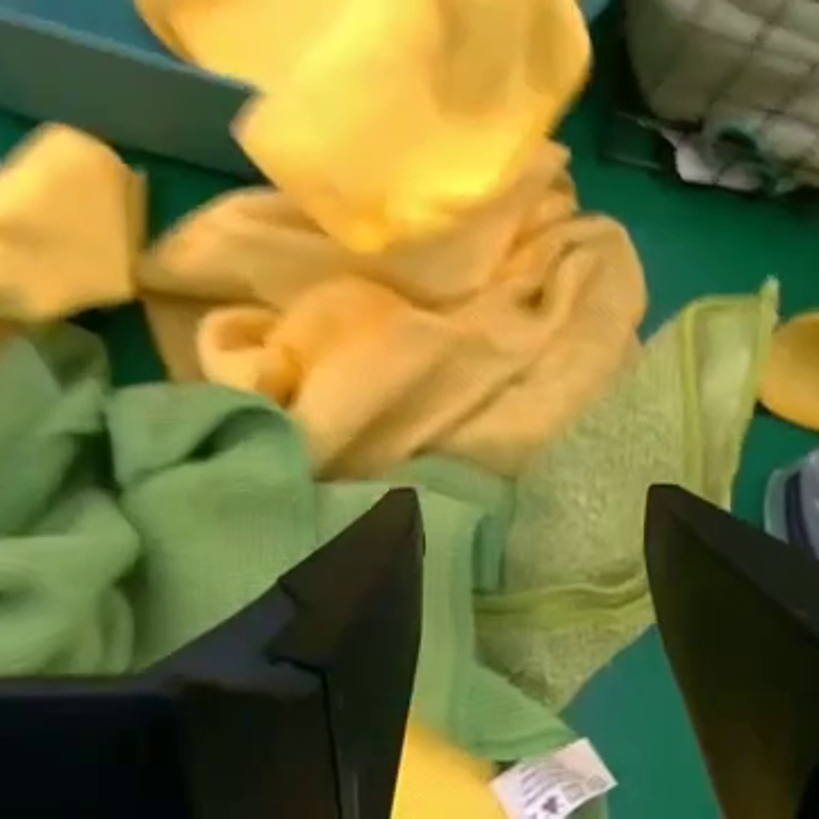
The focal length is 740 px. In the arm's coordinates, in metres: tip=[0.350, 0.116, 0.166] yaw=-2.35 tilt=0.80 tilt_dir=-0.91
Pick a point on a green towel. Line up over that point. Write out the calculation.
Green towel: pixel (76, 524)
Where the gripper would land: (441, 632)
Error right in the image ≈ -0.104 m
Error up in the image ≈ 0.028 m
Image right, in the arm's axes = (cos(yaw), sin(yaw)) = (cos(-2.35), sin(-2.35)) = (-0.703, -0.711)
Image up, in the arm's axes = (-sin(yaw), cos(yaw)) = (0.711, -0.703)
Move = error right × image right + error up × image up = -0.104 × (-0.703, -0.711) + 0.028 × (0.711, -0.703) = (0.093, 0.054) m
Target = tip + move = (0.350, 0.116) + (0.093, 0.054) = (0.443, 0.170) m
Distance to move = √(0.093² + 0.054²) = 0.108 m
Lined up already (within 0.02 m)? 0.108 ≥ 0.02, so no
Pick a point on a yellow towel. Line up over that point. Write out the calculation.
Yellow towel: pixel (417, 319)
Where the gripper would land: (441, 632)
Error right in the image ≈ -0.011 m
Error up in the image ≈ 0.093 m
Image right, in the arm's axes = (cos(yaw), sin(yaw)) = (cos(-2.35), sin(-2.35)) = (-0.703, -0.711)
Image up, in the arm's axes = (-sin(yaw), cos(yaw)) = (0.711, -0.703)
Move = error right × image right + error up × image up = -0.011 × (-0.703, -0.711) + 0.093 × (0.711, -0.703) = (0.074, -0.058) m
Target = tip + move = (0.350, 0.116) + (0.074, -0.058) = (0.424, 0.058) m
Distance to move = √(0.074² + (-0.058)²) = 0.094 m
Lined up already (within 0.02 m)? 0.094 ≥ 0.02, so no
